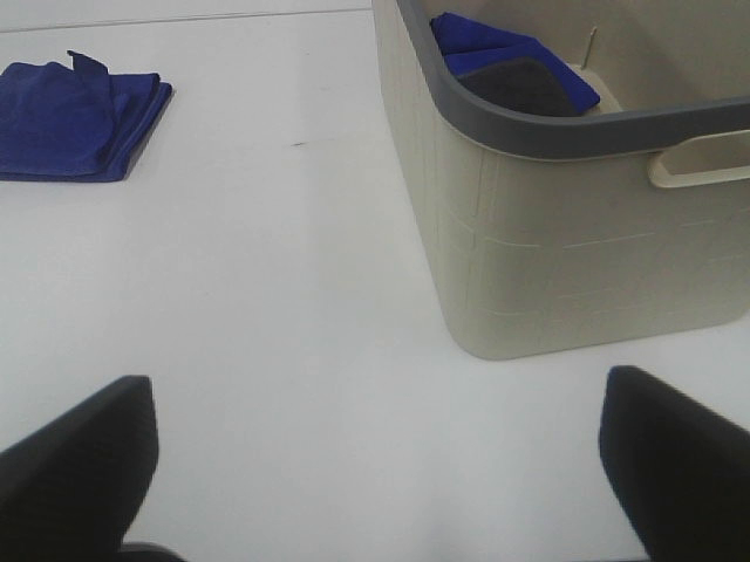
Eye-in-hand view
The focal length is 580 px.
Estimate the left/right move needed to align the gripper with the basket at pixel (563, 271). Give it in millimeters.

Compared with the fingertips, the basket at pixel (563, 271) sits off to the side by 104 mm right.

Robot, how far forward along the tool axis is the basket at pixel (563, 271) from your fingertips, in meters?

Only counting the approach direction, the basket at pixel (563, 271) is forward of the fingertip plane by 0.188 m.

